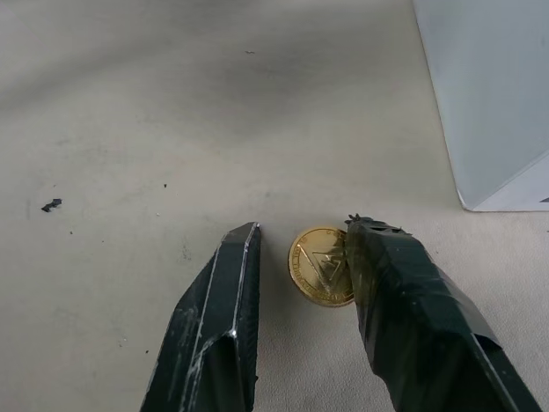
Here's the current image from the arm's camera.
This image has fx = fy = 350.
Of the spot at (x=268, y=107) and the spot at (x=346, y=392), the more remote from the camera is the spot at (x=268, y=107).
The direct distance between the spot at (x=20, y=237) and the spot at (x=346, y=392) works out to 11 centimeters.
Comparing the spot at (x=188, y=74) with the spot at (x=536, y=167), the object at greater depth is the spot at (x=188, y=74).
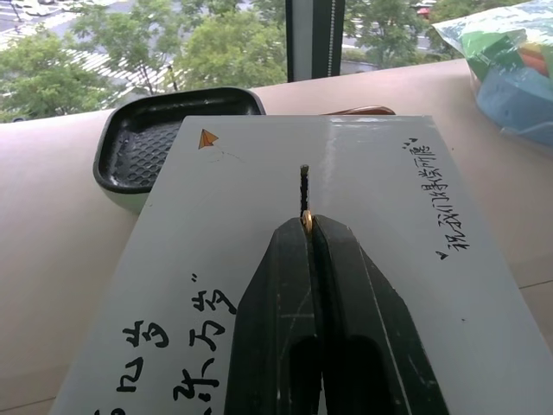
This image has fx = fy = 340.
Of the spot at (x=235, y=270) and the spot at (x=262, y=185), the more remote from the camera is the spot at (x=262, y=185).
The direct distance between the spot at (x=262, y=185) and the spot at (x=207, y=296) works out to 5 centimeters.
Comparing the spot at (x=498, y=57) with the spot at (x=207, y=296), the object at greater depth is the spot at (x=498, y=57).
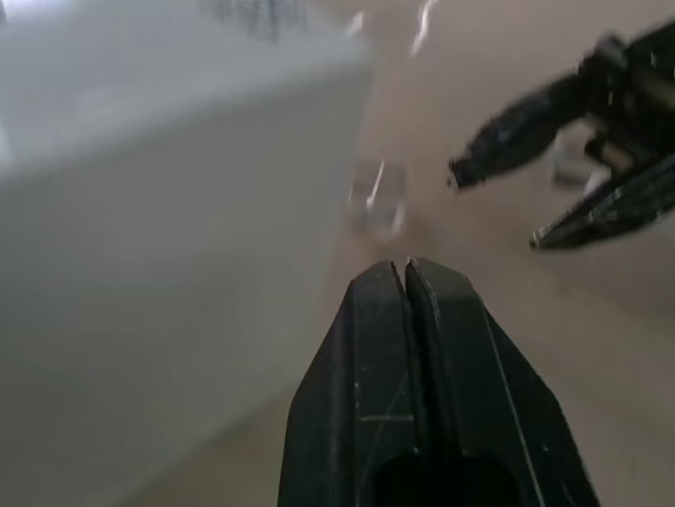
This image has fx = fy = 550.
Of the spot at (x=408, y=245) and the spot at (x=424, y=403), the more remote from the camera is the spot at (x=408, y=245).
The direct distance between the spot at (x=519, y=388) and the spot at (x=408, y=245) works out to 22 centimeters.
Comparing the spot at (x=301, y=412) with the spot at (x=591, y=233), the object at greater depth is the spot at (x=591, y=233).
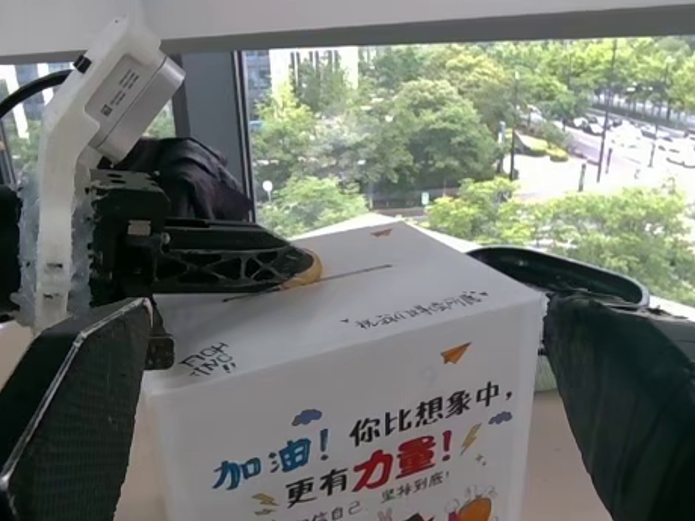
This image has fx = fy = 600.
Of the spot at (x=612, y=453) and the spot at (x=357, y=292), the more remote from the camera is the spot at (x=357, y=292).
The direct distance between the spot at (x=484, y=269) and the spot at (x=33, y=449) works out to 23 centimeters.
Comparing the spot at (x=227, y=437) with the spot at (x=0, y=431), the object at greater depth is the spot at (x=227, y=437).
